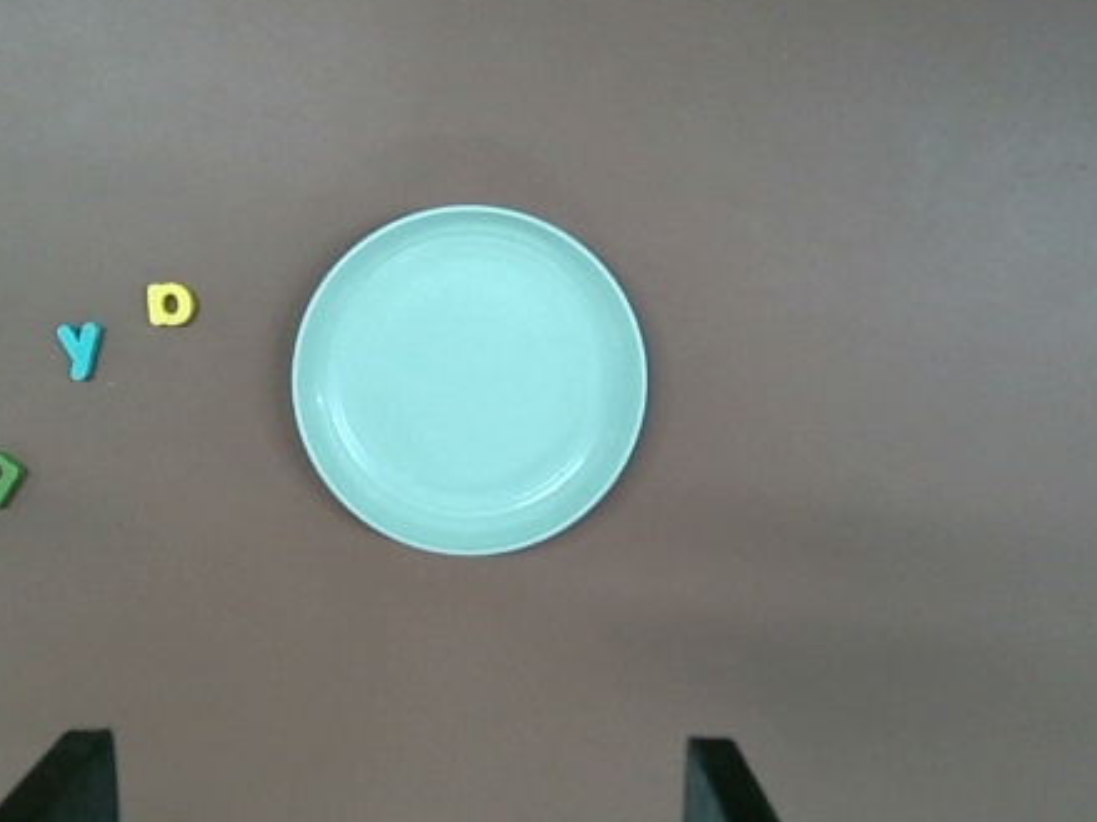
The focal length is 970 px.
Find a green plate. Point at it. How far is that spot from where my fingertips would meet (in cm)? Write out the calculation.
Where the fingertips would meet: at (409, 758), depth ≈ 16.4 cm
Green plate: at (468, 378), depth ≈ 56.1 cm
Ahead = object depth - fingertip depth = 56.1 - 16.4 = 39.7 cm
Right of the fingertips ≈ 0.8 cm
Down from the fingertips ≈ -7.6 cm
Total distance = sqrt(ahead^2 + right^2 + down^2) = sqrt(39.7^2 + 0.8^2 + (-7.6)^2) = 40.4 cm
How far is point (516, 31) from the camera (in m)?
0.534
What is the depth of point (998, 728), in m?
0.596
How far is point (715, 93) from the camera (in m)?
0.538
